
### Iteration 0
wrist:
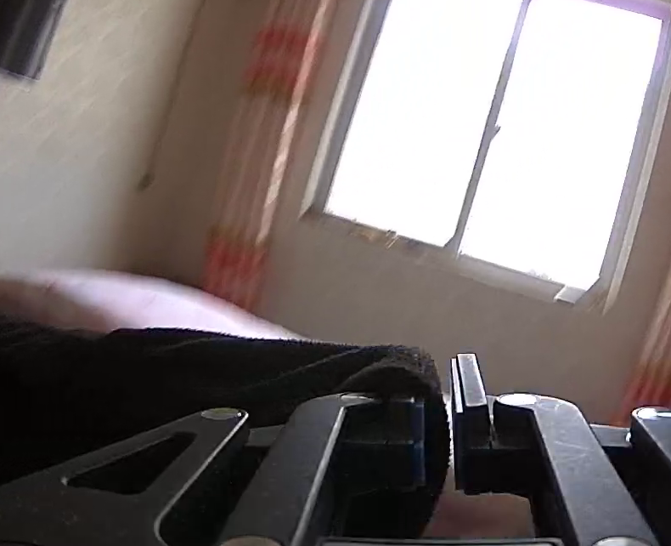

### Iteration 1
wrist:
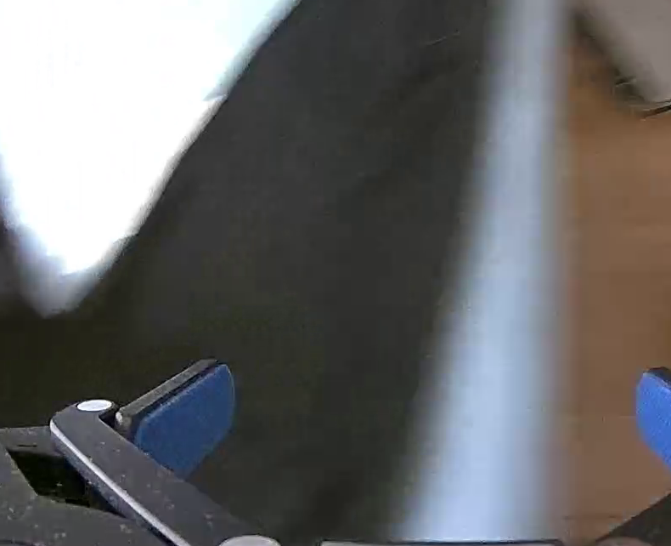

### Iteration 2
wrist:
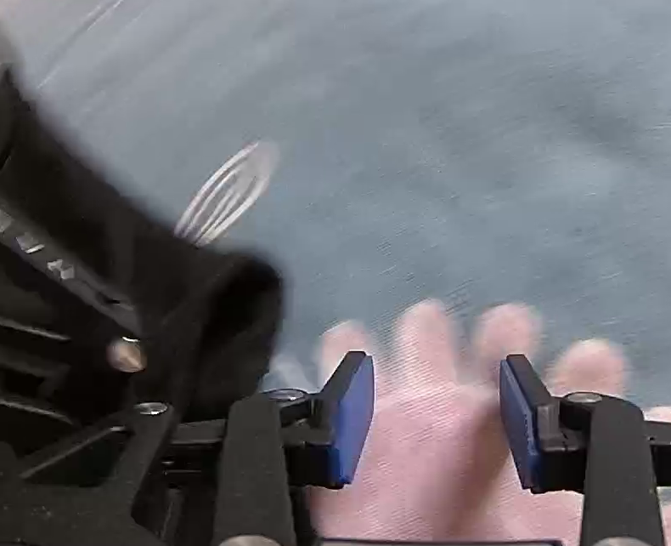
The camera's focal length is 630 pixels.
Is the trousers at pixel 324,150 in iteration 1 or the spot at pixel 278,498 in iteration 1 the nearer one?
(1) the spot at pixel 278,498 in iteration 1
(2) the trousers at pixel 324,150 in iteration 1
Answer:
(1) the spot at pixel 278,498 in iteration 1
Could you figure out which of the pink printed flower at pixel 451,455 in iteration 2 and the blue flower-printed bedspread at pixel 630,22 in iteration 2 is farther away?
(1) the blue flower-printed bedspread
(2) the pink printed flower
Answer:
(1) the blue flower-printed bedspread
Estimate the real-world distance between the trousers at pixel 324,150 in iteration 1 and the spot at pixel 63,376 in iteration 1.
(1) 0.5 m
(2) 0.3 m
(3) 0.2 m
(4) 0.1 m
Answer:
(3) 0.2 m
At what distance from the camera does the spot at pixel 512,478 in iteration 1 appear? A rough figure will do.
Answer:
0.3 m
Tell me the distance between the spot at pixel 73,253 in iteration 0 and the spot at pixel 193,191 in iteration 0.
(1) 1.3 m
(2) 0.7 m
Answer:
(2) 0.7 m
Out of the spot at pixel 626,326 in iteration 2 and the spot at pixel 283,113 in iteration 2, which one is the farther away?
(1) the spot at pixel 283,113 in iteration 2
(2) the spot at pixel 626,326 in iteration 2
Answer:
(1) the spot at pixel 283,113 in iteration 2
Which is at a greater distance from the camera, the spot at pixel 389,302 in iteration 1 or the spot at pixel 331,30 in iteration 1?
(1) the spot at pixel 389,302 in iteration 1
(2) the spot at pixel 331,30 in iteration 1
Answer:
(2) the spot at pixel 331,30 in iteration 1
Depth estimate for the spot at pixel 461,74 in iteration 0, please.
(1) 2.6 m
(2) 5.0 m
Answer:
(1) 2.6 m
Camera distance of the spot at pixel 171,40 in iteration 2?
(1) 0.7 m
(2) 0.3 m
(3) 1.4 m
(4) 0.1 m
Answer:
(2) 0.3 m
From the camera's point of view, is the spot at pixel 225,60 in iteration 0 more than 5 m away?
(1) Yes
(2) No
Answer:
(2) No
